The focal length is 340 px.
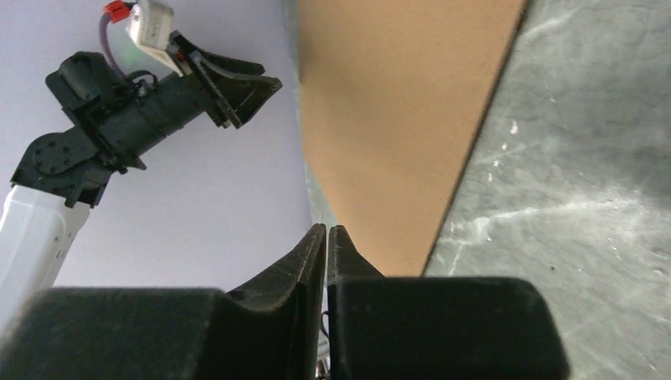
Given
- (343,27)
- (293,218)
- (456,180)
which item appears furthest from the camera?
(293,218)

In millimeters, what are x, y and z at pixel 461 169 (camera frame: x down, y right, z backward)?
(-11, 68, -194)

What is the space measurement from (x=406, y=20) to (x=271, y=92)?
0.905 feet

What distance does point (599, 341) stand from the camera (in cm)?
13.9

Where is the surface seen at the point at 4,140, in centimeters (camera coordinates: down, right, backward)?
(-6.1, -42.9, -43.2)

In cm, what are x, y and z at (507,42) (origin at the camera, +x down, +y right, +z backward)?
(-6.2, 7.1, -14.5)

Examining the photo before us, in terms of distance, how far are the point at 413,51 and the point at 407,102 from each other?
0.108ft

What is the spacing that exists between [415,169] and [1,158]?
52.9cm

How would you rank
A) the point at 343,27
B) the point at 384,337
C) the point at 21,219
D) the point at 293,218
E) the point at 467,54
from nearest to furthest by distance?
the point at 384,337 → the point at 467,54 → the point at 343,27 → the point at 21,219 → the point at 293,218

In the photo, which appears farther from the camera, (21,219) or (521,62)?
(21,219)

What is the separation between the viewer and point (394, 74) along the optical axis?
0.777 feet

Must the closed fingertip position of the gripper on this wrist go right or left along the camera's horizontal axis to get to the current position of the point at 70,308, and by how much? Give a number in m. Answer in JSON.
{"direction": "left", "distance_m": 0.020}

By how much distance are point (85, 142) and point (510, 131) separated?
40.7 centimetres

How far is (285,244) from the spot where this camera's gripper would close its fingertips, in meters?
0.525

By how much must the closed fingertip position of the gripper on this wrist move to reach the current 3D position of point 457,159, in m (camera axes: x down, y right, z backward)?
(-0.035, 0.072, -0.046)

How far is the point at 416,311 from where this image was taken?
0.032m

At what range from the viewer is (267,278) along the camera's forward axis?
86 mm

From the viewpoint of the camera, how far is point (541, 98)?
0.137 m

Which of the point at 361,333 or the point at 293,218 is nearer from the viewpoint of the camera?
the point at 361,333

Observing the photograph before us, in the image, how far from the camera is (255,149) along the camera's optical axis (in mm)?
558

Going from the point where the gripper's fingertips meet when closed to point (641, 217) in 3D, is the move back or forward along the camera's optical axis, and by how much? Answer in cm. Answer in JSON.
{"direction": "back", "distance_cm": 3.6}

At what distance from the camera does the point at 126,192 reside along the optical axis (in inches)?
20.15

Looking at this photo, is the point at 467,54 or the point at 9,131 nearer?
the point at 467,54

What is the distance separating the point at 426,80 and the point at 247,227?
0.481m

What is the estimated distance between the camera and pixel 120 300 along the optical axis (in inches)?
1.28

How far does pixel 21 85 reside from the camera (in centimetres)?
41.7

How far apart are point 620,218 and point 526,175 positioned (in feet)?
0.133
